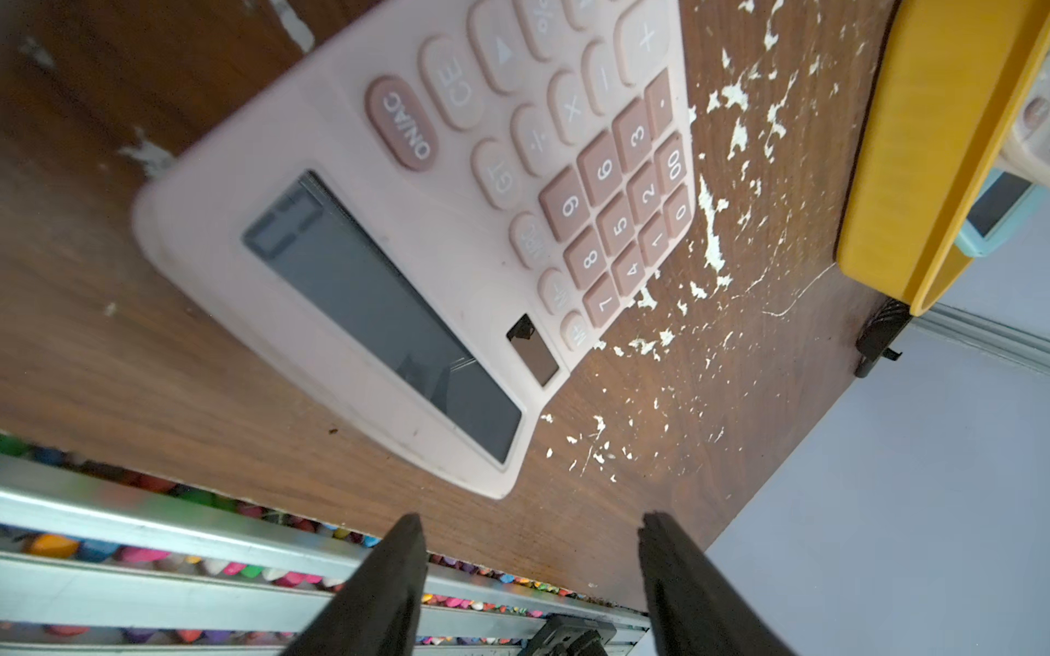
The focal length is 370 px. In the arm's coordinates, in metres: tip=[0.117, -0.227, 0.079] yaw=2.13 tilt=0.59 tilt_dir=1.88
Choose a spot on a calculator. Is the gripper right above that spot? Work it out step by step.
Calculator: pixel (424, 217)
Spot straight below the gripper: (478, 449)
Error right in the picture ≈ -0.001 m
Error up in the picture ≈ 0.066 m
Picture right, in the arm's axes = (cos(yaw), sin(yaw)) = (cos(2.13), sin(2.13)) = (-0.531, 0.848)
Picture up, in the arm's axes = (-sin(yaw), cos(yaw)) = (-0.848, -0.531)
Move = error right × picture right + error up × picture up = -0.001 × (-0.531, 0.848) + 0.066 × (-0.848, -0.531) = (-0.055, -0.036) m
Target = tip + move = (0.117, -0.227) + (-0.055, -0.036) = (0.062, -0.263) m
Distance to move = √((-0.055)² + (-0.036)²) = 0.066 m
Lined up (within 0.02 m)? 0.066 ≥ 0.02, so no
